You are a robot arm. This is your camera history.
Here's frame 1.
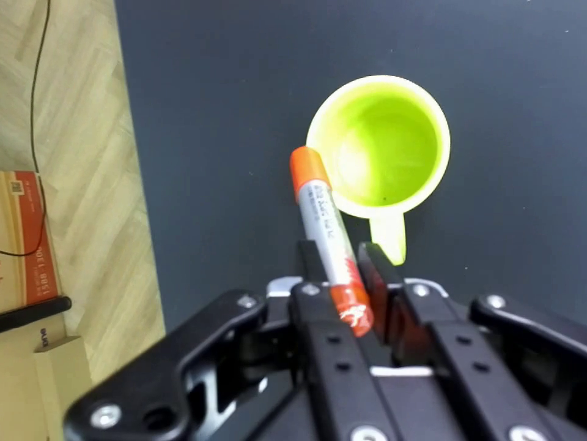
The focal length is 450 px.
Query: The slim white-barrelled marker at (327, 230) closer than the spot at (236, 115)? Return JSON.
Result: {"result": true}
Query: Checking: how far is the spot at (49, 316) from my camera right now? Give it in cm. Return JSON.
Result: {"result_cm": 136.3}
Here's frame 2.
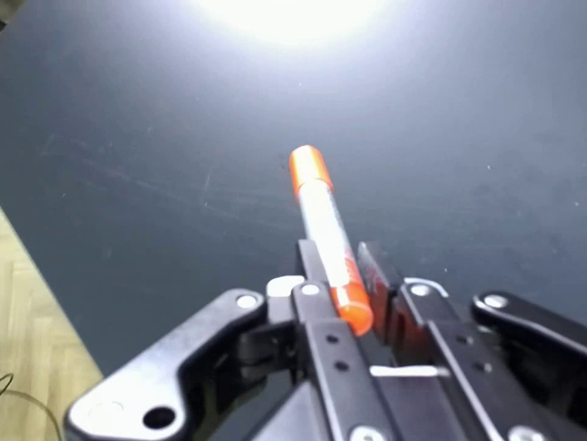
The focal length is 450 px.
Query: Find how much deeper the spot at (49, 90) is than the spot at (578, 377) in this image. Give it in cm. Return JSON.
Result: {"result_cm": 42.0}
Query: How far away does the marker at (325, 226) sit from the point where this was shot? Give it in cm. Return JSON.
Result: {"result_cm": 17.5}
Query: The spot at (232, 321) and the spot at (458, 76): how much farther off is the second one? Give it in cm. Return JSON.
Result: {"result_cm": 28.2}
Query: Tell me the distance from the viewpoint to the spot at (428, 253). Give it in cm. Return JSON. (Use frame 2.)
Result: {"result_cm": 37.3}
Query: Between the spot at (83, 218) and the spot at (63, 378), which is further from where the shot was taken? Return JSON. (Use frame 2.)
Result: {"result": "spot at (63, 378)"}
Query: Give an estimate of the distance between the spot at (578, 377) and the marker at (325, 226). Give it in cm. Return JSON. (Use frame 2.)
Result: {"result_cm": 9.3}
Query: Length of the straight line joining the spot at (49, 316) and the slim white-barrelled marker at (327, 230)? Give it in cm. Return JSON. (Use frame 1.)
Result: {"result_cm": 145.3}
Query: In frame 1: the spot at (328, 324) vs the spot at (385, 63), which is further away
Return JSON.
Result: {"result": "spot at (385, 63)"}
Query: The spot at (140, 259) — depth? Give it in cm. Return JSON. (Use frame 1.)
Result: {"result_cm": 133.0}
